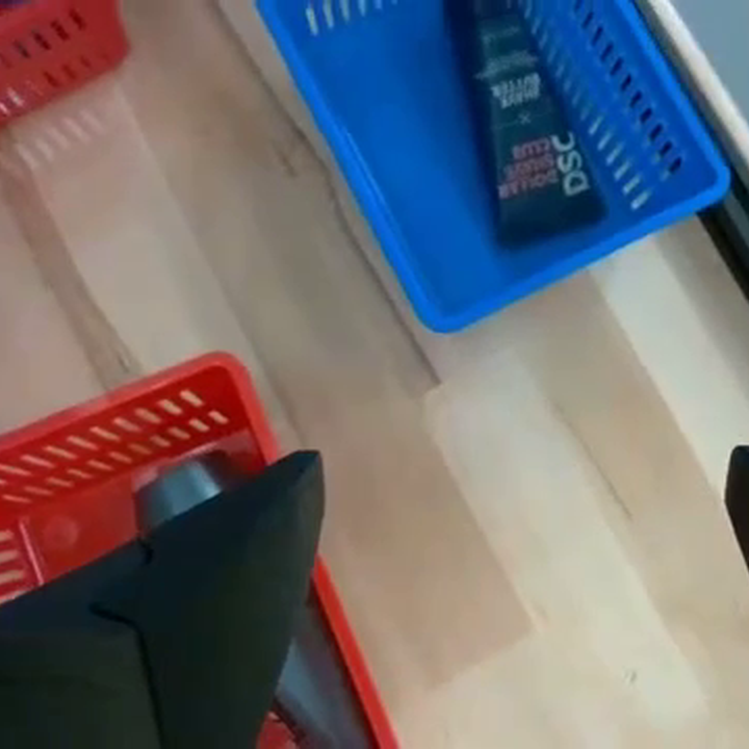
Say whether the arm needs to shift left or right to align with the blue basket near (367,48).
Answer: Left.
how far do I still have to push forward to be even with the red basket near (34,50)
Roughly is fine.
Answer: About 15 cm, forward only.
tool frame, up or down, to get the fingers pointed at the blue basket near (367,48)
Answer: Go up.
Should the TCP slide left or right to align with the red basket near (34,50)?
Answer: For the red basket near (34,50), it's left.
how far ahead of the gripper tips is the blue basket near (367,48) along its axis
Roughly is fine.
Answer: Around 20 cm forward.
